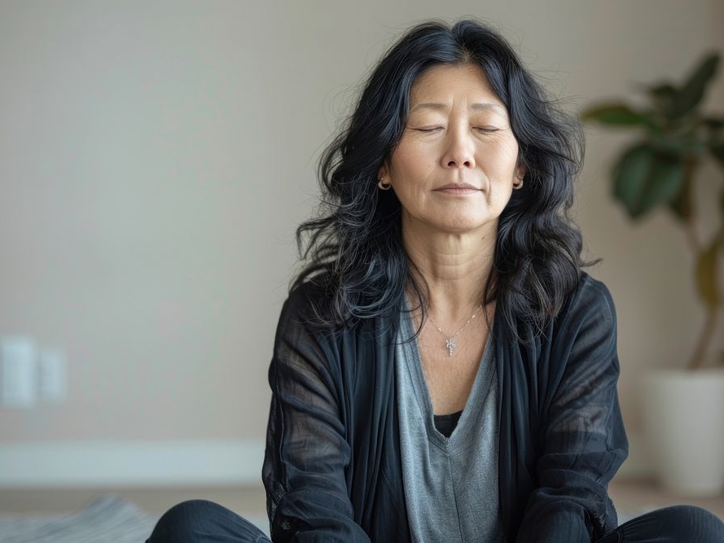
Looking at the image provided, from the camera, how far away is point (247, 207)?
12.2ft

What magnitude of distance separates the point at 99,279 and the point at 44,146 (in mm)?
533

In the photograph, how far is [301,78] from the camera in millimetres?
3697

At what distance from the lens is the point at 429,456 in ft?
5.31

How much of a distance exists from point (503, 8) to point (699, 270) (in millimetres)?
1174

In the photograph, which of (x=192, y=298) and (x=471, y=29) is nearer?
(x=471, y=29)

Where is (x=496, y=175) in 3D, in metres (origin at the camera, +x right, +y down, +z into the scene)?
(0.21, -0.15, 1.58)

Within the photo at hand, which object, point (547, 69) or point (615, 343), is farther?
point (547, 69)

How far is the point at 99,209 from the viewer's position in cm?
371

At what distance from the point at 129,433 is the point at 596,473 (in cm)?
251

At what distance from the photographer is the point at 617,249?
364 centimetres

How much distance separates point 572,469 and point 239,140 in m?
2.44

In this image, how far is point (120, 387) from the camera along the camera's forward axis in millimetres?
3714

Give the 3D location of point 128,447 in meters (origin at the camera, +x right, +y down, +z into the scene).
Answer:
(-0.87, 0.65, 3.71)

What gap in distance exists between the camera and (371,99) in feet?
5.34

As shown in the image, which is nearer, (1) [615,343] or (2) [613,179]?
(1) [615,343]

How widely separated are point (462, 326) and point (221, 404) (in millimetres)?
2143

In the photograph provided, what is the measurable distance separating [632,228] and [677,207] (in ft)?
0.76

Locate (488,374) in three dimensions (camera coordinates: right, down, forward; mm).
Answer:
(208, 169, 1649)

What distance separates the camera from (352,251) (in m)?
1.72

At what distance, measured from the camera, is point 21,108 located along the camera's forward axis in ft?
12.2
